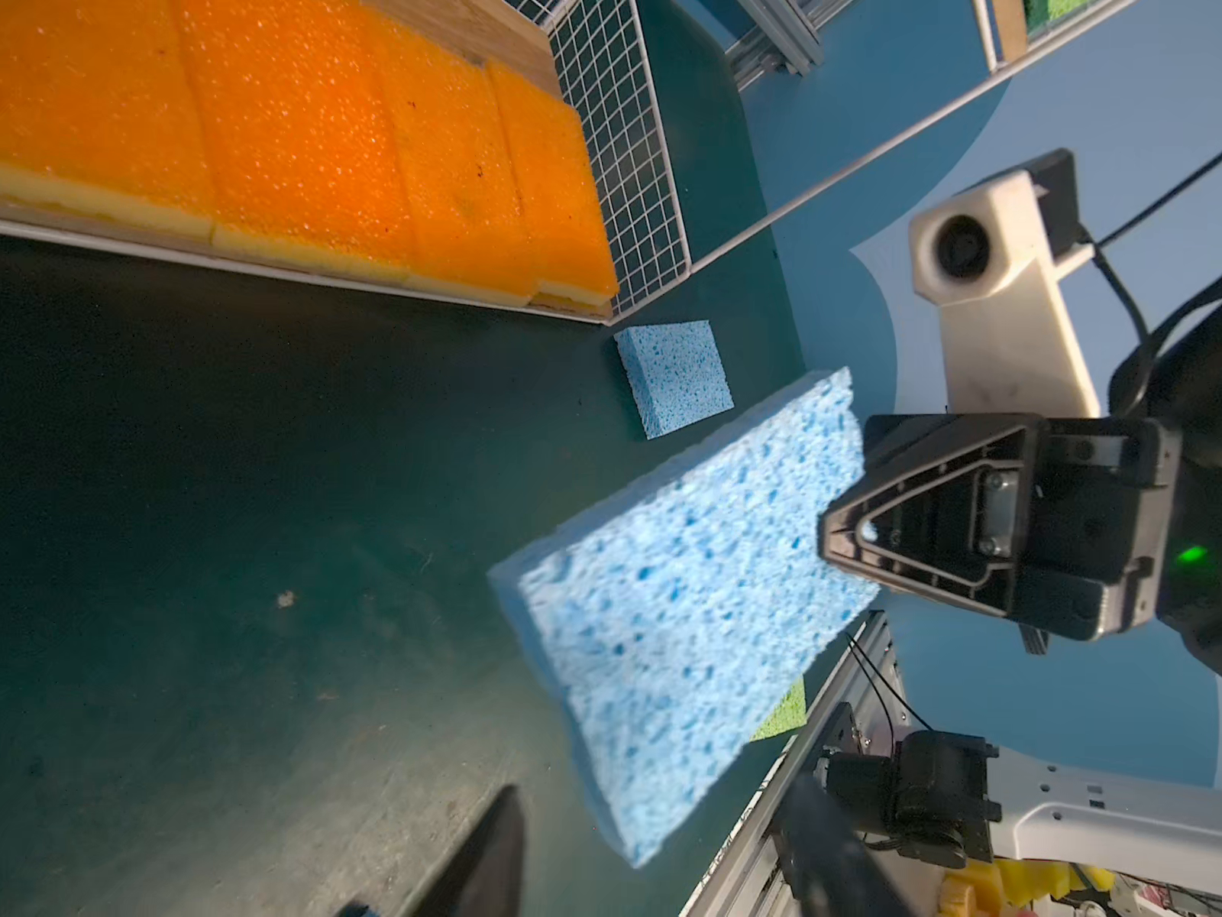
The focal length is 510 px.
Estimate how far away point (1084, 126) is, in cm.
52.9
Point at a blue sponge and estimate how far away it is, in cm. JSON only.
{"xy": [672, 358], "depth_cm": 40.6}
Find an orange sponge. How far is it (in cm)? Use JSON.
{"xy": [295, 125], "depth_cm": 19.6}
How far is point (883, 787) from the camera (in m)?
0.46
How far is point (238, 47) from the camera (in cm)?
18.5
